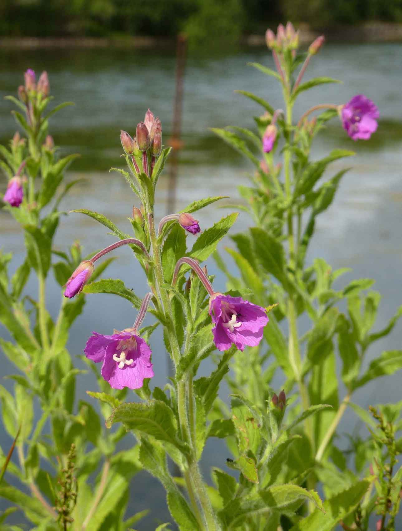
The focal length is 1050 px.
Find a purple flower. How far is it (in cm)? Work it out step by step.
Pixel: (121, 358)
Endpoints: (89, 337), (150, 377)
Apparent size = sqrt((150 - 89)^2 + (377 - 337)^2) = 73 px
Actual size: about 3.0 cm
Distance from the camera = focal length * actual size / apparent size = 1050 * 3.0 / 73 = 43.2 cm
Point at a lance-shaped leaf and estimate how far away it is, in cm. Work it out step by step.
Pixel: (148, 421)
Endpoints: (114, 409), (186, 444)
Apparent size = sqrt((186 - 114)^2 + (444 - 409)^2) = 80 px
Actual size: about 3.3 cm
Distance from the camera = focal length * actual size / apparent size = 1050 * 3.3 / 80 = 43.3 cm
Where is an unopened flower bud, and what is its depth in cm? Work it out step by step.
Pixel: (78, 278)
Endpoints: (66, 296), (91, 261)
Apparent size = sqrt((91 - 66)^2 + (296 - 261)^2) = 43 px
Actual size: about 1.8 cm
Distance from the camera = focal length * actual size / apparent size = 1050 * 1.8 / 43 = 44.0 cm
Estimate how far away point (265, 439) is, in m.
0.49
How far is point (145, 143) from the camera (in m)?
0.42
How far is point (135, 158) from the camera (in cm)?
43.1
